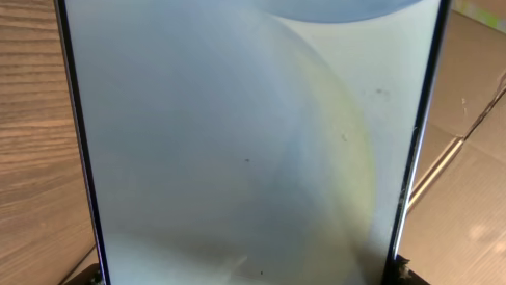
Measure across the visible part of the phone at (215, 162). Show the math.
Actual span ~ 7.6 cm
Edge pixels: (83, 162), (415, 162)
Span in pixels = 415 - 83 = 332 px
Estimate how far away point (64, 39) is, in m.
0.068
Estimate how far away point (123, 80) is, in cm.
7.0
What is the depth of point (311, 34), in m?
0.067
